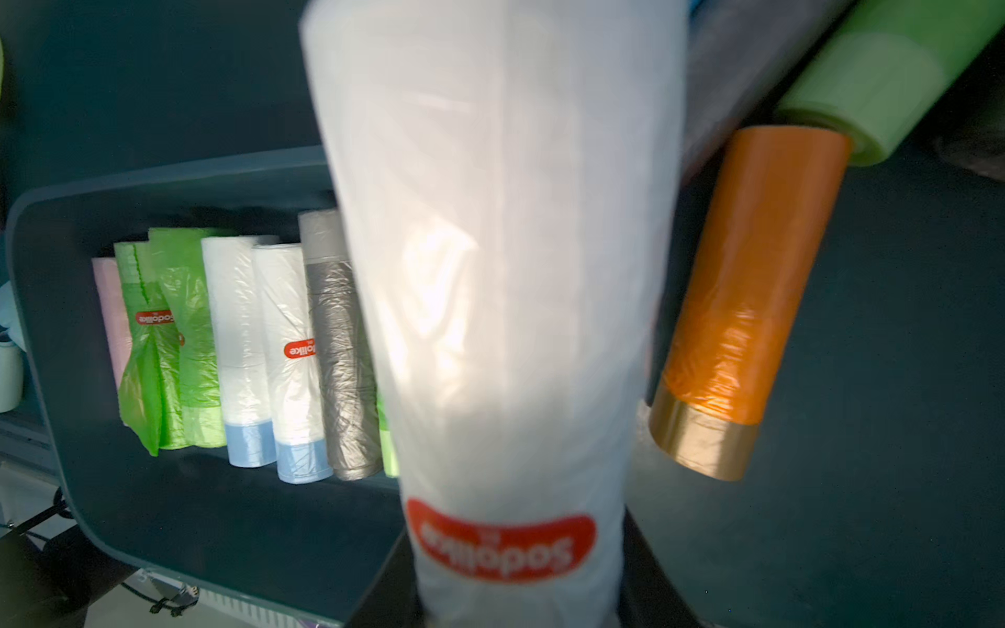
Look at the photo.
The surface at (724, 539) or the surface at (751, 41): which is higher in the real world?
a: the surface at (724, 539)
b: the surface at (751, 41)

b: the surface at (751, 41)

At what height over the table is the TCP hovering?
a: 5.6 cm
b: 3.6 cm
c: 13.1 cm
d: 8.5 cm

c: 13.1 cm

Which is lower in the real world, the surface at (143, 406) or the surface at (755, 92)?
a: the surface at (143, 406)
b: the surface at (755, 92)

b: the surface at (755, 92)

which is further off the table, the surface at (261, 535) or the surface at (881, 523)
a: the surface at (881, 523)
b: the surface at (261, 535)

b: the surface at (261, 535)

